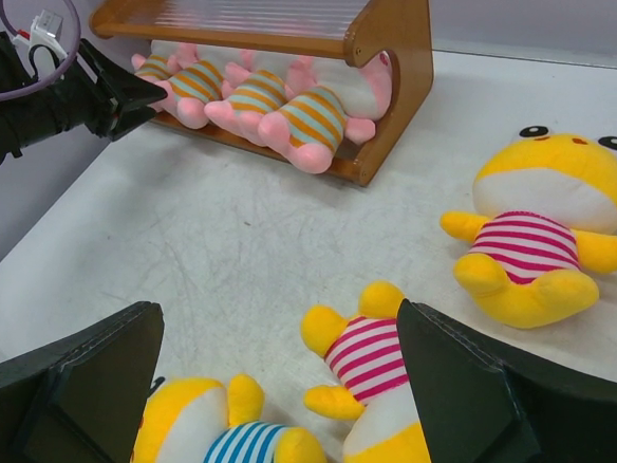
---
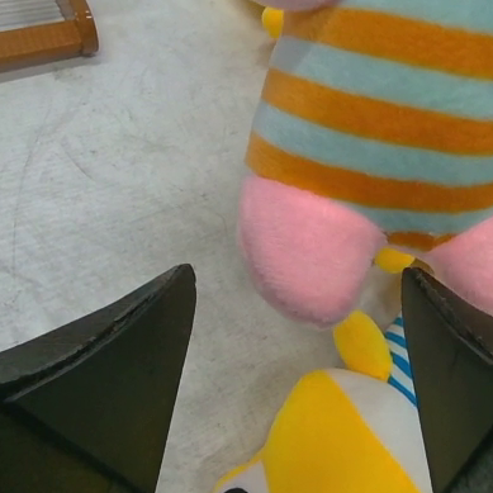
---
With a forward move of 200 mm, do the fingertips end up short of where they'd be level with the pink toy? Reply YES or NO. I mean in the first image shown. YES
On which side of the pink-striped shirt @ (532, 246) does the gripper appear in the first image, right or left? left
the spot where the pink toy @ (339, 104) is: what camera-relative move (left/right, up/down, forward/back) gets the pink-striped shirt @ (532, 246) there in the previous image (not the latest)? left: 130 mm, then up: 162 mm, then forward: 148 mm
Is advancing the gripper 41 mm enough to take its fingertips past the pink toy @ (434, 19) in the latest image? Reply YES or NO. YES
